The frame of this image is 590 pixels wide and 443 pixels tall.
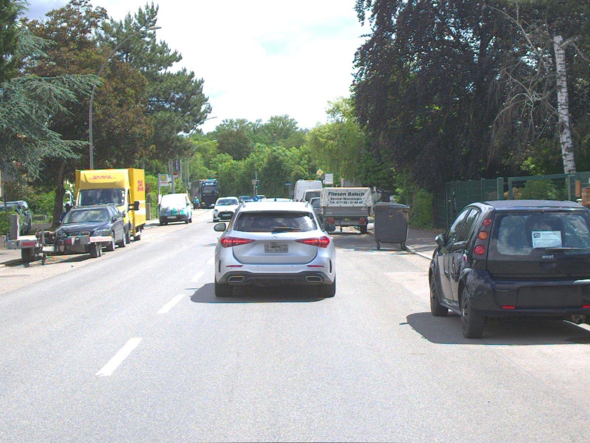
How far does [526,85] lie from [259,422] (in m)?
31.6

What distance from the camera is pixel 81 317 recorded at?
1629 cm

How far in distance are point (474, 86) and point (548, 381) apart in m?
29.8

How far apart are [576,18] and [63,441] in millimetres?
33671

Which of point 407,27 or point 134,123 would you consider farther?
point 134,123

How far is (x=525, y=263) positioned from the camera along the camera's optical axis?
13.0m

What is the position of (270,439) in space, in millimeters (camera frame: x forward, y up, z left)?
(7896, -1349, 153)

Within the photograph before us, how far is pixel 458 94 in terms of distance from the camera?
40009 mm

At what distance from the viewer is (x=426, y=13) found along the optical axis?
40.6 meters

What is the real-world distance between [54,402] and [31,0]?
91.4 feet

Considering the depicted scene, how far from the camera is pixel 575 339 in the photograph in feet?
44.1

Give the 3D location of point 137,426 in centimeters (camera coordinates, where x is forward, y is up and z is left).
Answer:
(836, -134, 104)

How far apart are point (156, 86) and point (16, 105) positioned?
30277 millimetres

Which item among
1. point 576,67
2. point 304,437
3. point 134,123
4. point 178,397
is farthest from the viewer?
point 134,123

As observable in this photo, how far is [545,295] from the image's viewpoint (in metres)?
13.1

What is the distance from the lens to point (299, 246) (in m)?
17.8

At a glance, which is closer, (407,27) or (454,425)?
(454,425)

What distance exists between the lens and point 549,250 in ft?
42.7

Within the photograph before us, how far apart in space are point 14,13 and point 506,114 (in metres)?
16.3

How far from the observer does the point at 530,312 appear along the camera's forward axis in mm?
13137

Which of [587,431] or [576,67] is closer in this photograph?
[587,431]

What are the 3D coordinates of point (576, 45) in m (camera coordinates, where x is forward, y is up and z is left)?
(34.71, 4.79, -7.73)

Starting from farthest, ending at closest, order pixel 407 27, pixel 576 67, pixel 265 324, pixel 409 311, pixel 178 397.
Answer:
pixel 407 27 > pixel 576 67 > pixel 409 311 > pixel 265 324 > pixel 178 397
